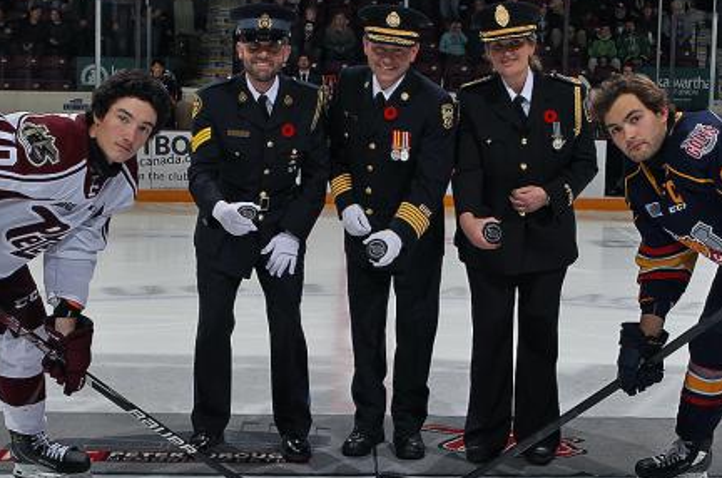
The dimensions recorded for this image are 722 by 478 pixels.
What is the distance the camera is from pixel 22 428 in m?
3.68

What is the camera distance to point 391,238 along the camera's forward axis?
3729 mm

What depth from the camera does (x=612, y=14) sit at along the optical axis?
12.1 metres

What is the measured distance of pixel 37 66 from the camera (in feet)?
38.3

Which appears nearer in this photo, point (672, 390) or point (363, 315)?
point (363, 315)

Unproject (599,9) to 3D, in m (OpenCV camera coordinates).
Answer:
(2.32, -2.24, 12.12)

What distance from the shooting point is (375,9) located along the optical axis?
3840mm

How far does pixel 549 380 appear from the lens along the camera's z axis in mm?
3923

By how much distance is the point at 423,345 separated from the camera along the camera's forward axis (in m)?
3.99

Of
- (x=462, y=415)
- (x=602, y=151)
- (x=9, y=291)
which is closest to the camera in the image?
(x=9, y=291)

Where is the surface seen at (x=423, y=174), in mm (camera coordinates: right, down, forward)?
(195, -200, 3850)

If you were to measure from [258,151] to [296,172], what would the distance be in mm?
141

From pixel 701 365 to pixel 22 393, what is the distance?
1987 millimetres

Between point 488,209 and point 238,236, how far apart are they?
80 cm

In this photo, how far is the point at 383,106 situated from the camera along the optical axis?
3.89 meters

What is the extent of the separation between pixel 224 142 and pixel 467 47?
8028 mm

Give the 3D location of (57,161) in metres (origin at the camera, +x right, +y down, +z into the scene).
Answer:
(-0.75, -0.19, 3.09)

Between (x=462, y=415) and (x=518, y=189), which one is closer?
(x=518, y=189)

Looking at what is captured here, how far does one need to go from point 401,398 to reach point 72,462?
3.43 ft

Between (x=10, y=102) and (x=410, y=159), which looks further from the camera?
(x=10, y=102)

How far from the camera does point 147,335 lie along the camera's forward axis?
18.8ft

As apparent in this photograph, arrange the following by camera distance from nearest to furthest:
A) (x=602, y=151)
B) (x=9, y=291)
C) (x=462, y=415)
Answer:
1. (x=9, y=291)
2. (x=462, y=415)
3. (x=602, y=151)

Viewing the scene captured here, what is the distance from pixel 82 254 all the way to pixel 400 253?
97 cm
